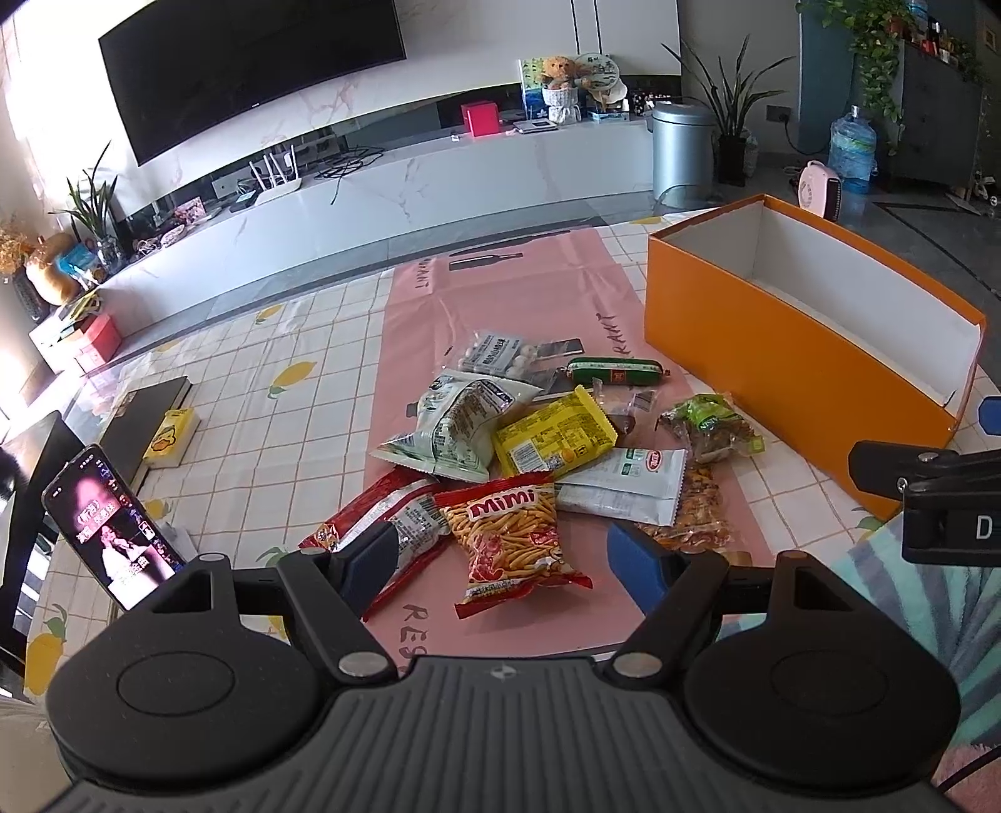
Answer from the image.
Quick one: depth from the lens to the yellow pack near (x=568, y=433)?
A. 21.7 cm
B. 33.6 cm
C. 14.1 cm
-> B. 33.6 cm
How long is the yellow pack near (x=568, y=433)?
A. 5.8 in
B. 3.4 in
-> B. 3.4 in
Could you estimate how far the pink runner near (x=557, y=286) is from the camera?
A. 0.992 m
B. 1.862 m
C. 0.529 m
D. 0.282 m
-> C. 0.529 m
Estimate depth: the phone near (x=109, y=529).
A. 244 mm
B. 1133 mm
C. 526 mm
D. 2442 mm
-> A. 244 mm
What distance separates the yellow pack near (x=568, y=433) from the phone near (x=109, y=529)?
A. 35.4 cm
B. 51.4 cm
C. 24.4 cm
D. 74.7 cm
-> A. 35.4 cm
